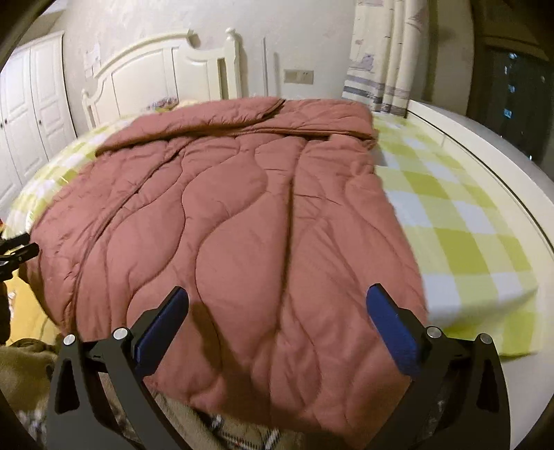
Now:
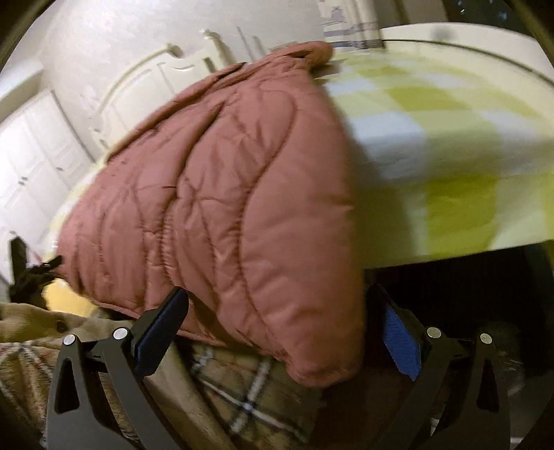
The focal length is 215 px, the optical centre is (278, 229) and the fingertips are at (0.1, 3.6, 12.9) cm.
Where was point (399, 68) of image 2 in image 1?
[436, 180]
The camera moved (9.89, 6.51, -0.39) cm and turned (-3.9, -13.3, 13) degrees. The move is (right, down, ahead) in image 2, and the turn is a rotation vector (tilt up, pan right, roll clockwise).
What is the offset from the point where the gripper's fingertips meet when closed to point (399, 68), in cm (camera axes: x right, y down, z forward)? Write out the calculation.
Match in image 1: (436, 180)
Lens distortion: too large to triangulate
Depth ~ 16.3 cm
Right of the camera ~ 13.8 cm
Down from the camera ~ -18.5 cm
Offset = (right, down, depth) - fingertips = (13.8, -18.5, 16.3) - (0.1, 3.6, 12.9) = (13.7, -22.1, 3.4) cm
Would the fingertips close on that exact spot? no
